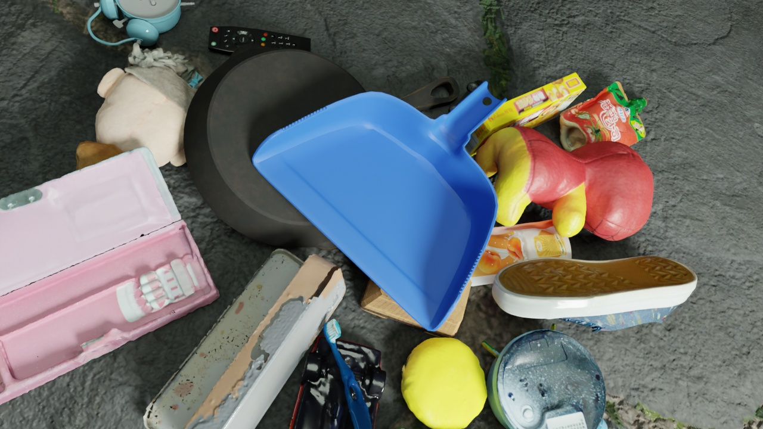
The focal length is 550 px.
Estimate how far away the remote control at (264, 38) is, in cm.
68.8
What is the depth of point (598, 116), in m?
0.713
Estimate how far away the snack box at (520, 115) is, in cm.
68.3
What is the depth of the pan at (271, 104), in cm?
62.3
